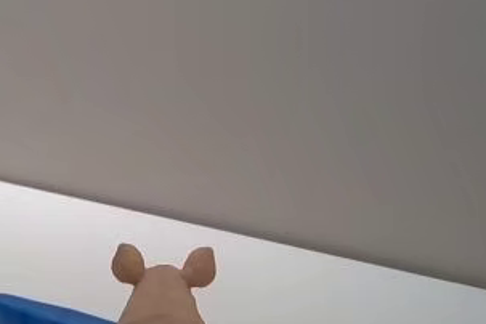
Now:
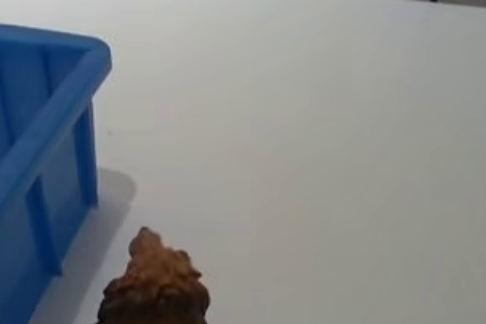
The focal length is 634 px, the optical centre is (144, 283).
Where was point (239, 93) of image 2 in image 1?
out of view
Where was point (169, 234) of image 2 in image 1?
out of view
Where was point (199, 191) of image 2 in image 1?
out of view
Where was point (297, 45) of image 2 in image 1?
out of view
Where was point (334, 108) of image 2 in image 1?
out of view
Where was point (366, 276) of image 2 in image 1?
out of view
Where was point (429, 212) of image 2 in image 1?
out of view
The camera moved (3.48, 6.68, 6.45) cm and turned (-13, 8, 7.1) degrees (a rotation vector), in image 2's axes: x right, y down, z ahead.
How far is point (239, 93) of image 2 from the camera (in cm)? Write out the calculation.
Same point in image 1: out of view, so can't triangulate
Depth ≈ 36.6 cm
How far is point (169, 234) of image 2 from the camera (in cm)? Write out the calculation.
Same point in image 1: out of view, so can't triangulate
Depth ≈ 28.4 cm
